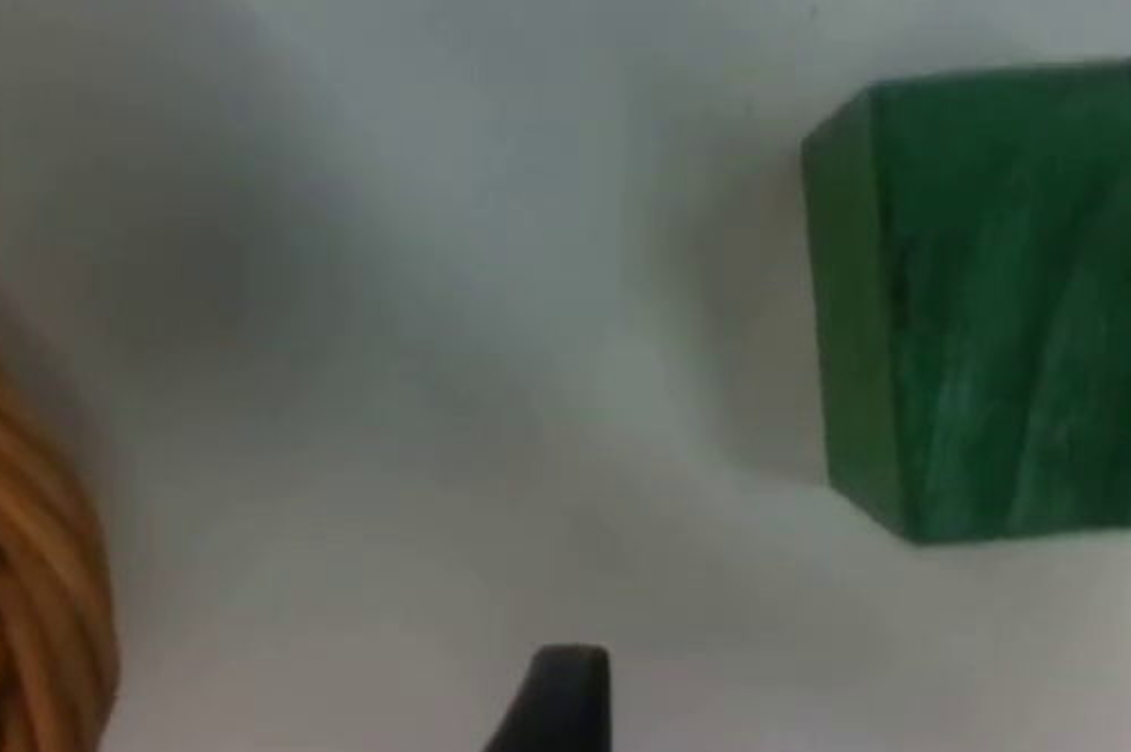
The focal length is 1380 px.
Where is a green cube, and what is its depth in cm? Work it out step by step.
Pixel: (1073, 262)
Opposite edges: (1062, 67), (1101, 527)
Size in pixels = sqrt((1101 - 1062)**2 + (527 - 67)**2) = 462 px
True size ~ 4.9 cm
Distance from the camera = focal length * true size / size in pixels = 1380 * 4.9 / 462 = 14.6 cm
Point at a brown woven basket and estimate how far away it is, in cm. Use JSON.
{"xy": [7, 656], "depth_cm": 12.6}
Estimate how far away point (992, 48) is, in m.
0.194
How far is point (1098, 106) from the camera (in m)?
0.146
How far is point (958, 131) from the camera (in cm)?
14.6
